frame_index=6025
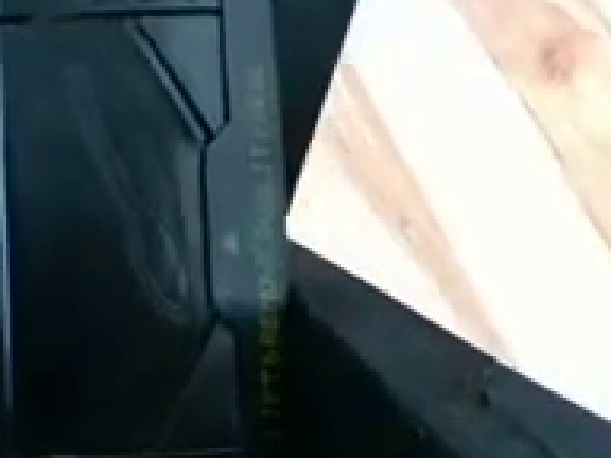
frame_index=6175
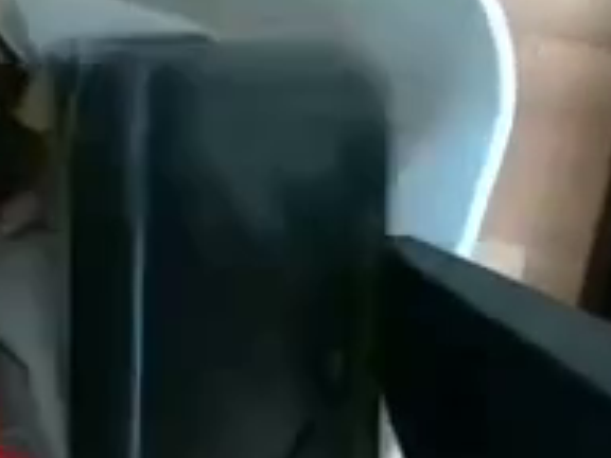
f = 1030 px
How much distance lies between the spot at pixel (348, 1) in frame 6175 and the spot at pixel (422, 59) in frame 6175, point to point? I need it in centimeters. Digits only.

1.4

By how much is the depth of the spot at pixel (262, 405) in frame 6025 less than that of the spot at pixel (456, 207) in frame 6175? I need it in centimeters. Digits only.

4.5

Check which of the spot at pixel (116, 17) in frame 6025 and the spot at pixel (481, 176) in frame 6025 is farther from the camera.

spot at pixel (481, 176) in frame 6025

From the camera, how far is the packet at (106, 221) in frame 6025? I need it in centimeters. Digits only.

9.0

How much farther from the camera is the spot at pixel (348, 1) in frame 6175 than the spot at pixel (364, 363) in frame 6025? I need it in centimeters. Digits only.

7.1

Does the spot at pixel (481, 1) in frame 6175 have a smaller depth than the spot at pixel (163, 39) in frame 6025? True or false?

False.

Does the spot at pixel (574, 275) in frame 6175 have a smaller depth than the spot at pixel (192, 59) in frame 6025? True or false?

False.

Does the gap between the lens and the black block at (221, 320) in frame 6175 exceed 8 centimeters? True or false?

True.

